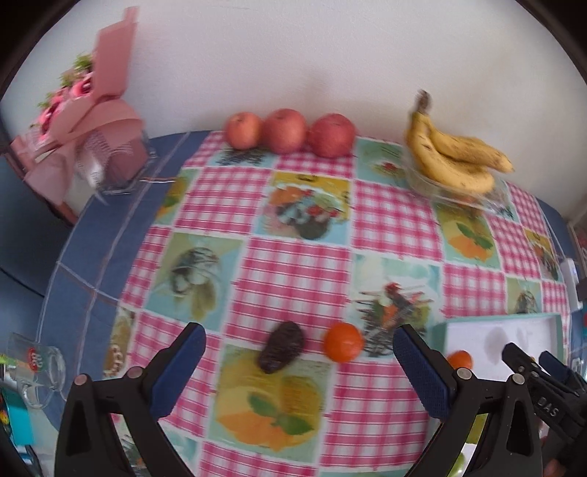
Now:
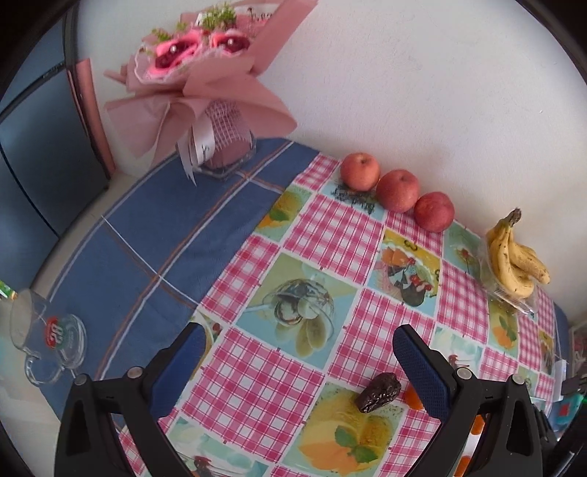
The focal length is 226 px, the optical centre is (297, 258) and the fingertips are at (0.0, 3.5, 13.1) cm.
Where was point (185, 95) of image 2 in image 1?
[63, 144]
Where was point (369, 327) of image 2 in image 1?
[262, 276]
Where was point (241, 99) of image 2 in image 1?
[98, 126]
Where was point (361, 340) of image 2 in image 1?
[254, 292]
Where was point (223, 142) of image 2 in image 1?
[106, 162]
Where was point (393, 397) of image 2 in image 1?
[300, 349]
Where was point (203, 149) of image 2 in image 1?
[93, 176]
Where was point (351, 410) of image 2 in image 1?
[258, 372]
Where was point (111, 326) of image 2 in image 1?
[73, 341]
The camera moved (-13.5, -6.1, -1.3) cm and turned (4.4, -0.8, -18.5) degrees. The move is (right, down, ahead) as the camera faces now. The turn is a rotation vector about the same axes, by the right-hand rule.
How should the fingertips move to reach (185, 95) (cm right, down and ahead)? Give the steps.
Same point in image 1: (63, 144)
Lens distortion: too large to triangulate
Depth ≈ 17.1 cm
Right of the camera ≈ -11.8 cm
Down from the camera ≈ -17.2 cm
Offset = (right, down, depth) - fingertips = (-11.8, -17.2, 17.1) - (0.0, 3.5, 13.1) = (-11.8, -20.7, 4.0) cm
If I closed now, would that point be between the fingertips? no
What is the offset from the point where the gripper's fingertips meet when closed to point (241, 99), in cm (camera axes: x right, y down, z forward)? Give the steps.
Same point in image 1: (98, 126)
Lens distortion: too large to triangulate
Depth ≈ 18.9 cm
Right of the camera ≈ -5.9 cm
Down from the camera ≈ -16.7 cm
Offset = (right, down, depth) - fingertips = (-5.9, -16.7, 18.9) - (0.0, 3.5, 13.1) = (-5.9, -20.2, 5.8) cm
If I closed now, would that point be between the fingertips? no
